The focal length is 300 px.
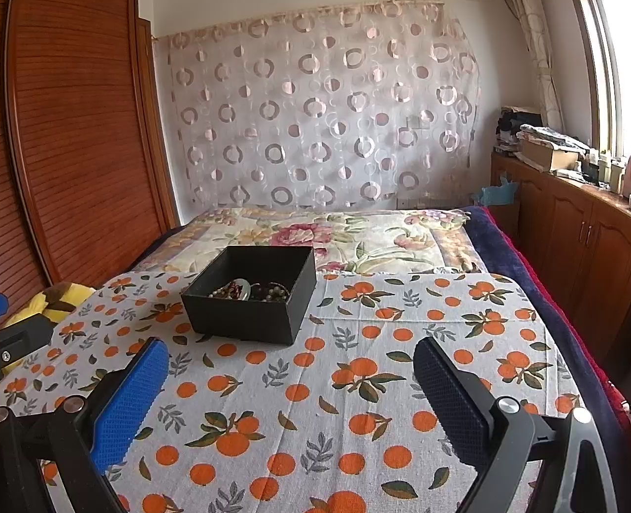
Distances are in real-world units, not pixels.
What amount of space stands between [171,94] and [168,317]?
2.27 meters

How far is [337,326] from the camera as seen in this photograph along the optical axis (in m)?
0.34

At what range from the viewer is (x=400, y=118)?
1894 millimetres

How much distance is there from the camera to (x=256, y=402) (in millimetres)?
246

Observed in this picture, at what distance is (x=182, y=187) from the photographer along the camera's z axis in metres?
2.28

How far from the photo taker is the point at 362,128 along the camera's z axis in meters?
1.97

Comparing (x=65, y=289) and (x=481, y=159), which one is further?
(x=481, y=159)

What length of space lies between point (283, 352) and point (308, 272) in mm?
102

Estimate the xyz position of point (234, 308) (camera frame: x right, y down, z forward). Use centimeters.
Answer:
(-8.3, 5.4, 30.2)

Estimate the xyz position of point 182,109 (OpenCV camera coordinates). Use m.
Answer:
(-1.008, -1.151, 1.994)

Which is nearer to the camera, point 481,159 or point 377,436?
point 377,436

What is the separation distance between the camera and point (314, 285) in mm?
398

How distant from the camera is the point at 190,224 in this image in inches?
56.25

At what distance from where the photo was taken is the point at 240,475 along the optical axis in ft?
0.59

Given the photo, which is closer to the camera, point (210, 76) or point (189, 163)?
point (210, 76)

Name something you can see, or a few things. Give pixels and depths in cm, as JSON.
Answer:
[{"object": "jewelry", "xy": [250, 291], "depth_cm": 36.4}]

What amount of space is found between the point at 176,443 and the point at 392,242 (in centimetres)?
106.5

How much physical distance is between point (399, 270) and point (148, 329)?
78.6 centimetres
